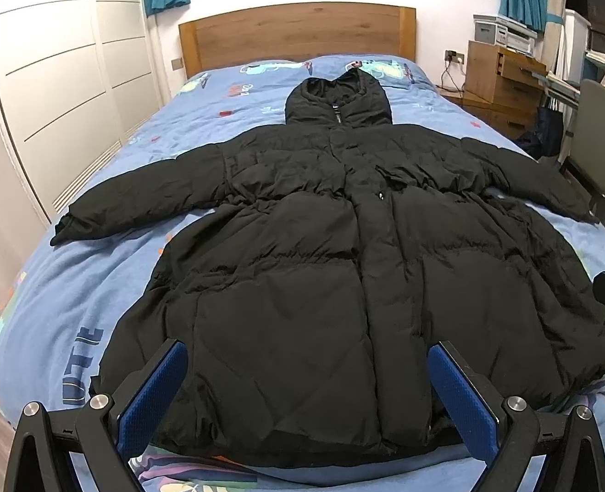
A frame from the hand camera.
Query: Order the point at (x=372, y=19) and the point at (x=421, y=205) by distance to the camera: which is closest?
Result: the point at (x=421, y=205)
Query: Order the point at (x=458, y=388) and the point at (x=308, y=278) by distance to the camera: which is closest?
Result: the point at (x=458, y=388)
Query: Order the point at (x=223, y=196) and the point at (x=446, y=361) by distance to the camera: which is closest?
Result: the point at (x=446, y=361)
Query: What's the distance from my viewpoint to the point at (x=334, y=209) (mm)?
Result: about 334 millimetres
